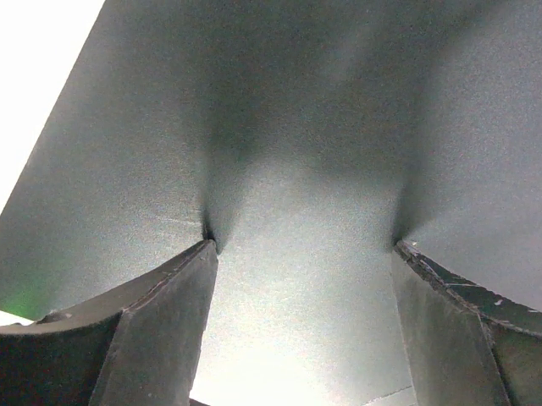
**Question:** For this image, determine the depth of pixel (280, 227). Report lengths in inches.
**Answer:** 5.6

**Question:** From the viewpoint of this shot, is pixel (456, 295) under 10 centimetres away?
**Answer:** Yes.

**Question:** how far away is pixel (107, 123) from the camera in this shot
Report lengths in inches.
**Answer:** 4.6

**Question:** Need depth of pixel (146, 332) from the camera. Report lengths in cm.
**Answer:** 8.9

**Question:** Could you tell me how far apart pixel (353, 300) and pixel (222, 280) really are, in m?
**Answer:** 0.062

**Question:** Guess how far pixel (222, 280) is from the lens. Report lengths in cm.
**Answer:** 16.6

